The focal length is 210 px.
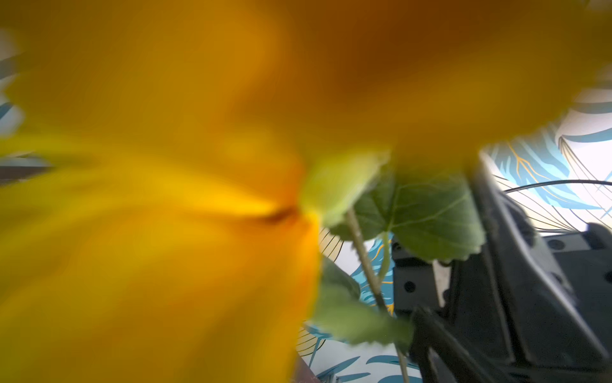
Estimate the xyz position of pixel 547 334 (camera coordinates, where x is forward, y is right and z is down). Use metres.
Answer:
(0.068, 0.077, 0.043)

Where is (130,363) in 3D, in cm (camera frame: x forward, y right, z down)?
(7.1, -5.9, 5.4)

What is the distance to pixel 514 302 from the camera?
0.069m

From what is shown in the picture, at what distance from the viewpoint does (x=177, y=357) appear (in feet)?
0.244

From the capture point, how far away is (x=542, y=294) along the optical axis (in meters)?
0.065

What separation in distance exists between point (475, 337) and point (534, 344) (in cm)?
1.6

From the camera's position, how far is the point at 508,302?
70 mm

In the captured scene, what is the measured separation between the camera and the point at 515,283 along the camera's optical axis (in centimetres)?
6.6

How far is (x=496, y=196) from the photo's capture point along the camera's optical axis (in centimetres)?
6.2

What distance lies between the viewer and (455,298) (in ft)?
0.267

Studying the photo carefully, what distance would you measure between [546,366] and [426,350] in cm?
3.5

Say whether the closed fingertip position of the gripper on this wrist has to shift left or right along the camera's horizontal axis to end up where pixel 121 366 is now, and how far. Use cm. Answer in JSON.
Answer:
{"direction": "left", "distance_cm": 6.1}

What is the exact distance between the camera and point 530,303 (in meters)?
0.067

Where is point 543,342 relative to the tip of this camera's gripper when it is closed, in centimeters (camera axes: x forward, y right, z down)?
(-2.6, 7.7, -0.4)

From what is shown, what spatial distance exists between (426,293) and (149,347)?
0.134 meters

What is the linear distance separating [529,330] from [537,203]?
518 mm

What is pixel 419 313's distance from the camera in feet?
0.290

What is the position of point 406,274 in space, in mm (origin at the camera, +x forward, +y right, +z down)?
(133, 63, 48)

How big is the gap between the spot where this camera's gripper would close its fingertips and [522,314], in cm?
7.6

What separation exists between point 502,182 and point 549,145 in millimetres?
98
